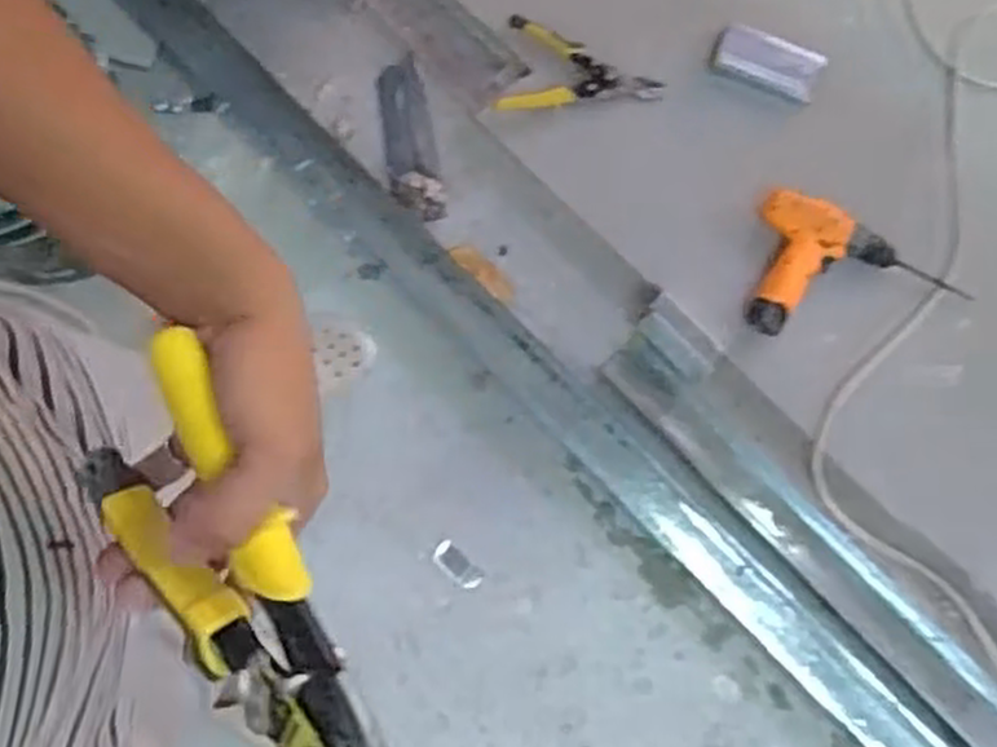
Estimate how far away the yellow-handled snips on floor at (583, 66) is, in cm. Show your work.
Opposite edges: (508, 18), (662, 94)
Physical size ≈ 25.2 cm
Size in the image = √((662 − 508)² + (94 − 18)²) = 172 px
Focal length ≈ 1010 px
Distance from the camera = focal length × physical size ÷ size in the image = 1010 × 25.2 ÷ 172 = 148.0 cm
